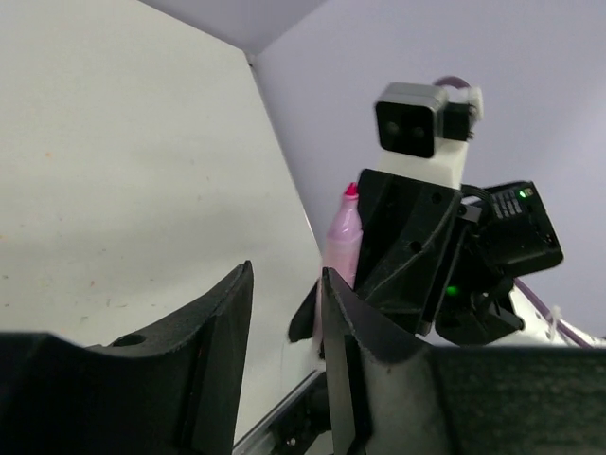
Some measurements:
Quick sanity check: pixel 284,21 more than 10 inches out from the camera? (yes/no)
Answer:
Yes
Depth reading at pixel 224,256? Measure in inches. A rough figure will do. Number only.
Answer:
23
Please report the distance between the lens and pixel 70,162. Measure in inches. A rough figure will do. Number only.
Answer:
17
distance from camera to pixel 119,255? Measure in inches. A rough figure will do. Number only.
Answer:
17
